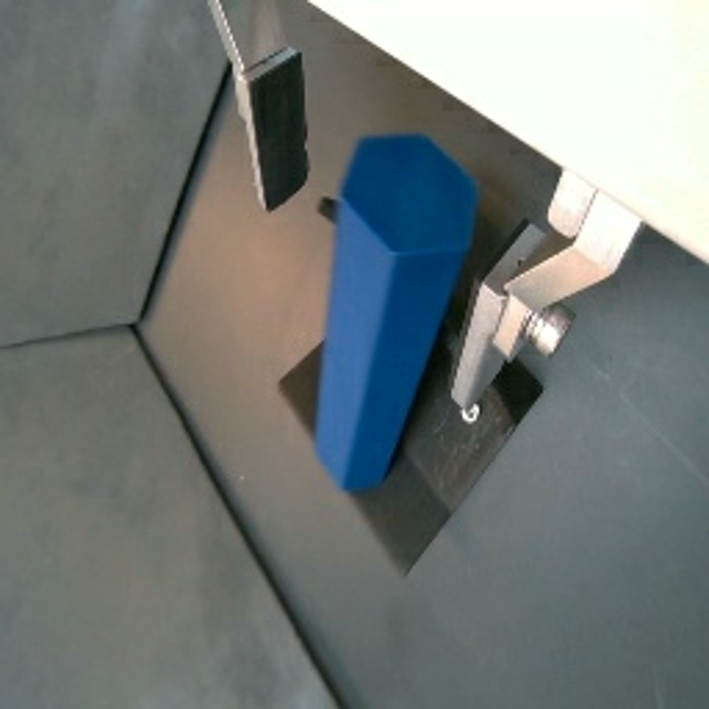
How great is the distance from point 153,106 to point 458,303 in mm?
265

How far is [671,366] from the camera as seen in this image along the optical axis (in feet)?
0.665

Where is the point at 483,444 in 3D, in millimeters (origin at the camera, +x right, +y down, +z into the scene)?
(78, 39, 246)

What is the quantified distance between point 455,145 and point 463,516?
16.6cm

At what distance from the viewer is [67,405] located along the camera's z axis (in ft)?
1.300

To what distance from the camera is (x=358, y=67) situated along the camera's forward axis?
27.9 cm

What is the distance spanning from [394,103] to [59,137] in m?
0.272

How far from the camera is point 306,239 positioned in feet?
1.020

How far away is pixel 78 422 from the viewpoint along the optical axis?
390 mm

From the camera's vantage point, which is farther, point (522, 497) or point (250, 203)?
point (250, 203)

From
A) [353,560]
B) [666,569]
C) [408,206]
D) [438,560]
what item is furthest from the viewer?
[353,560]

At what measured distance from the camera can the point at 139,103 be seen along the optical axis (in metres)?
0.337

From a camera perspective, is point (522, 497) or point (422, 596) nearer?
point (522, 497)

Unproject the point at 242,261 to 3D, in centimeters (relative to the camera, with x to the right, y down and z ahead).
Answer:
(-8.3, -5.6, 34.6)

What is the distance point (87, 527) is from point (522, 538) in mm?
337

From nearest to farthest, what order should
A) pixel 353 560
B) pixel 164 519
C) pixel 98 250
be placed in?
pixel 353 560 < pixel 164 519 < pixel 98 250

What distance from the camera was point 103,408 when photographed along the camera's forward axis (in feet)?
1.296

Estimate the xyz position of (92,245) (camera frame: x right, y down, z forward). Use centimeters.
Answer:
(-22.6, -7.3, 38.2)

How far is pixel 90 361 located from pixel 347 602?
297mm

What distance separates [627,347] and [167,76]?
13.38 inches

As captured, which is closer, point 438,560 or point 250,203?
point 438,560

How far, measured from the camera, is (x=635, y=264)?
208 mm

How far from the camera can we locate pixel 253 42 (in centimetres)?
13.5
